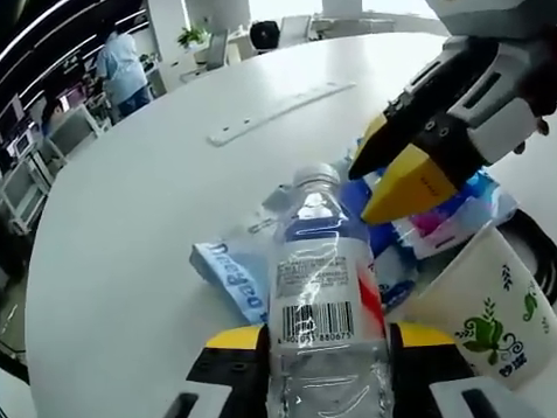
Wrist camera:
**What's the range from the camera to the long white strip located at x=280, y=112? (in inches) Number only.**
14.6

**What's the range from the camera to the spot at pixel x=299, y=125? (in inches) Number only.**
13.0

**What's the range from the camera to the wide white desk located at x=158, y=203? (in inches) Number only.**
10.8

